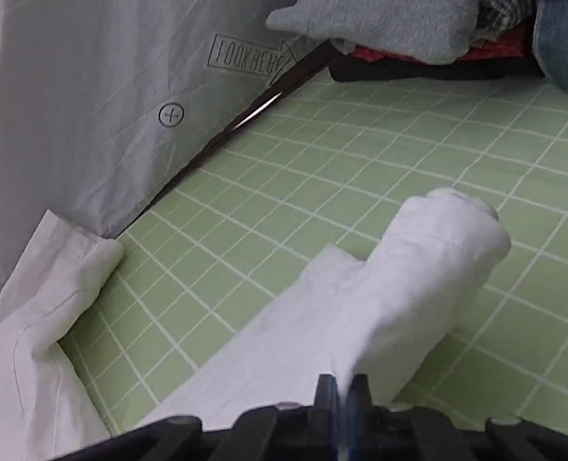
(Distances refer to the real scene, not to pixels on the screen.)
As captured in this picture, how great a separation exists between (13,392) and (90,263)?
14.9 centimetres

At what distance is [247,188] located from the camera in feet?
1.610

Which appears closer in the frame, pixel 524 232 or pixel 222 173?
pixel 524 232

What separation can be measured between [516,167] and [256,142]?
31.3 cm

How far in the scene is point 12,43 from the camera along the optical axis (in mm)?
434

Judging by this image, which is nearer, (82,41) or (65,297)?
(65,297)

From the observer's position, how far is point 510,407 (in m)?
0.209

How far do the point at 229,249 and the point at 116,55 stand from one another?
10.52 inches

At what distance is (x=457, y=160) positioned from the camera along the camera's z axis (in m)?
0.372

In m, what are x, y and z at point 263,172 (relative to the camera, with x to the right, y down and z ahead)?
(-0.021, -0.059, 0.501)

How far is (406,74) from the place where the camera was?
51.3 centimetres

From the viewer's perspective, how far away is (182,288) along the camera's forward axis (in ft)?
1.361

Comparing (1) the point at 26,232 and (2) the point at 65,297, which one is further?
(1) the point at 26,232

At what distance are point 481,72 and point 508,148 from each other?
12.6 cm

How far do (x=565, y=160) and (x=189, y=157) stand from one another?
0.408 metres

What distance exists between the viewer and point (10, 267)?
0.509m

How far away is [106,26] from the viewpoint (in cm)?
48.6

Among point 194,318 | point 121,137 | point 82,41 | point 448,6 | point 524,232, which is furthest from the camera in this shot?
point 121,137

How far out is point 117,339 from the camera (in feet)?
1.337

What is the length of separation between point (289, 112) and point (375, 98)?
0.114 metres

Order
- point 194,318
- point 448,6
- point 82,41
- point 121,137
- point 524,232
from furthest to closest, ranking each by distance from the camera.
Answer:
point 121,137
point 82,41
point 194,318
point 448,6
point 524,232

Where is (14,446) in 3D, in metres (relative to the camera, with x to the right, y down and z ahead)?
(-0.228, 0.170, 0.333)

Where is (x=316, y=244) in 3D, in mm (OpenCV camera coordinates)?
(25, 11, 374)
